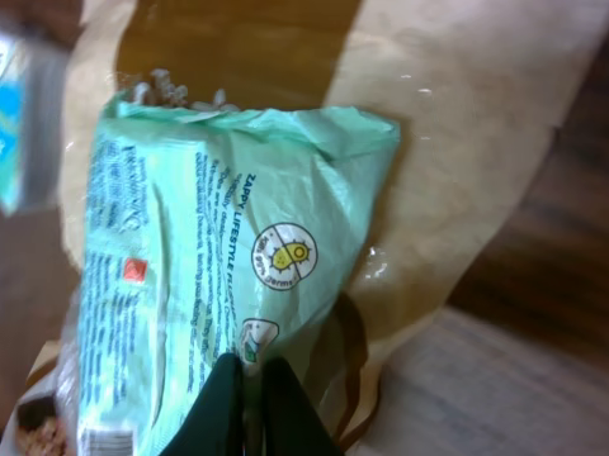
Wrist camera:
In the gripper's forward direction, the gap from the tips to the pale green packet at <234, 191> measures 0.5 inches.
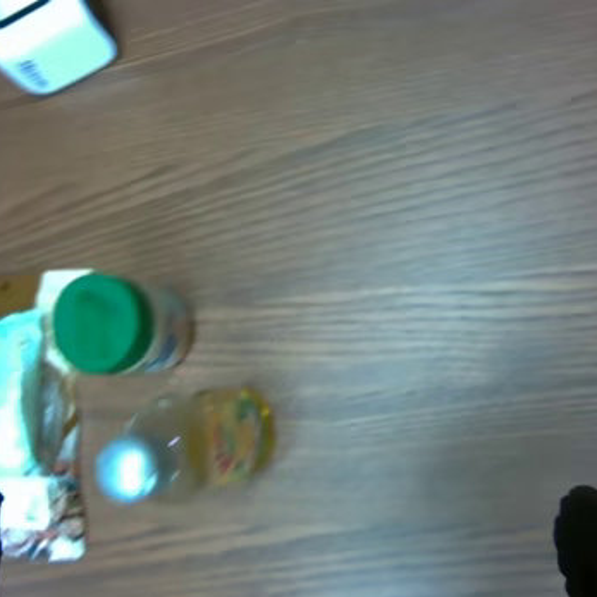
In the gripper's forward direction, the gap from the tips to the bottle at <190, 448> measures 6.2 inches.
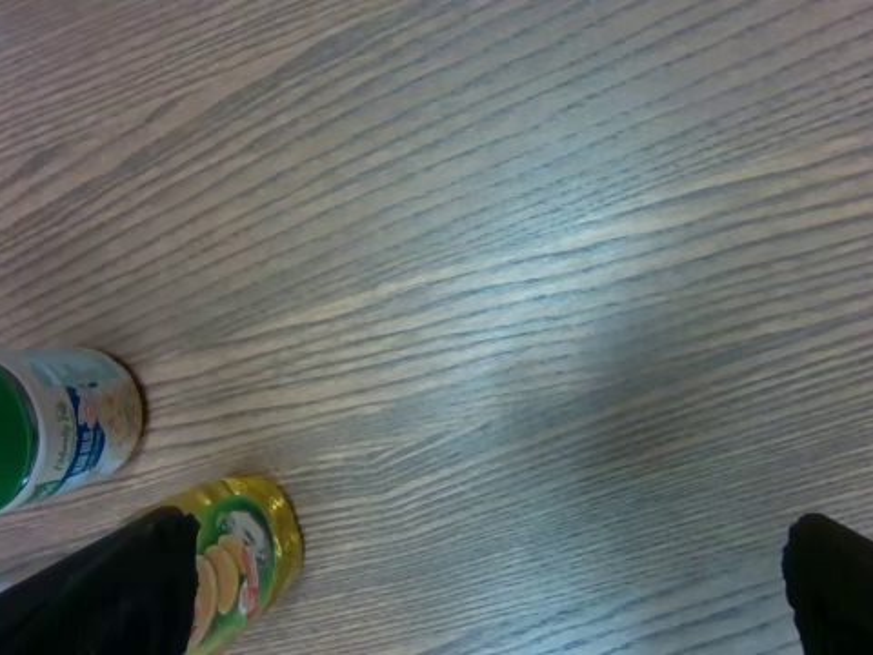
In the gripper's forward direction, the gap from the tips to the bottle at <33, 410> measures 4.8 inches.
